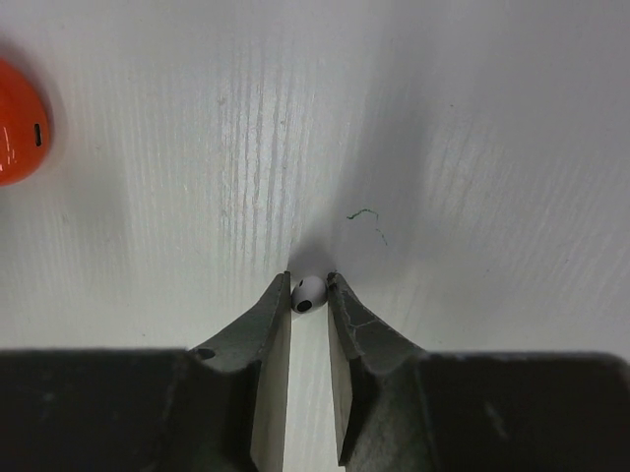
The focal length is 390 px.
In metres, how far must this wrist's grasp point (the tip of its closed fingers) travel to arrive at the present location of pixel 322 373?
0.050

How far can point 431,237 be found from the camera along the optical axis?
0.450ft

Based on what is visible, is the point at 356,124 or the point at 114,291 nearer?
the point at 356,124

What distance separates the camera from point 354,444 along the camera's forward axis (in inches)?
2.80

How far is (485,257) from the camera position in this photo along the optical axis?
13.7 centimetres

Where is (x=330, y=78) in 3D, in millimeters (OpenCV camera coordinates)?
(5, -50, 121)

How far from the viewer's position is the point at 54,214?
0.161m

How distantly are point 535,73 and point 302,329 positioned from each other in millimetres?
124

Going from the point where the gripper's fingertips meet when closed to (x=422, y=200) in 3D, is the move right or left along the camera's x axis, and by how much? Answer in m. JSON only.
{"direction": "right", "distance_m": 0.039}

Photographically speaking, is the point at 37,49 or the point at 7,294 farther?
the point at 7,294

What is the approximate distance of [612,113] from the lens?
0.112 metres

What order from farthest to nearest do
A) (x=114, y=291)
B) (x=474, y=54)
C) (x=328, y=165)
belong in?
(x=114, y=291) > (x=328, y=165) > (x=474, y=54)

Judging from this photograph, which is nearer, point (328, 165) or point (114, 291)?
point (328, 165)

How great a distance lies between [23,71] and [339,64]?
4.50 inches

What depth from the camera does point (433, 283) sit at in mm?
145

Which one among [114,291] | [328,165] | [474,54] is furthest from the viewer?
[114,291]

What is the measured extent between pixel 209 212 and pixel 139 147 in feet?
0.114

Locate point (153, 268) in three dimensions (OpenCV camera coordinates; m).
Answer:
(-0.069, 0.014, 0.164)

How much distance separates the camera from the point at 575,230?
0.419ft

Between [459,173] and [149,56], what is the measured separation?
0.111 m

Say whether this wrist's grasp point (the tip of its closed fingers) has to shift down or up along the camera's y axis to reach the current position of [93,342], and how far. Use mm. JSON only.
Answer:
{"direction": "down", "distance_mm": 36}

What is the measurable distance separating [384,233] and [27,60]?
14.2 centimetres

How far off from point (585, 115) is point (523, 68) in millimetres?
24

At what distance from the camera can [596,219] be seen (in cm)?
12.5

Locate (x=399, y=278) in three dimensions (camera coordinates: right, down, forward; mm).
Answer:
(32, 16, 146)

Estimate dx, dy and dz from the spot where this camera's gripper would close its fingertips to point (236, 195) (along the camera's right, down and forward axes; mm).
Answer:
(-27, -33, -6)

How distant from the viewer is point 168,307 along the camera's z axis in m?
0.171
